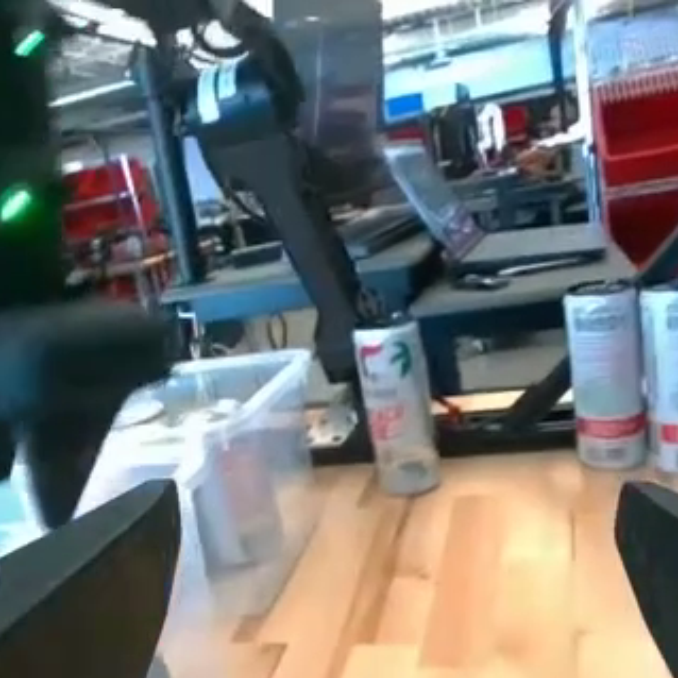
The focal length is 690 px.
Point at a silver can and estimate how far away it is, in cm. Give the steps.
Pixel: (392, 362)
Endpoints: (386, 328), (413, 494)
Size in the image = sqrt((413 - 386)^2 + (494 - 328)^2) = 168 px
Actual size: about 15.1 cm
Depth = focal length * actual size / size in the image = 690 * 15.1 / 168 = 62.0 cm
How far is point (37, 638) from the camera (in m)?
0.065
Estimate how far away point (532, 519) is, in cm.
53.5
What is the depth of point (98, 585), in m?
0.078
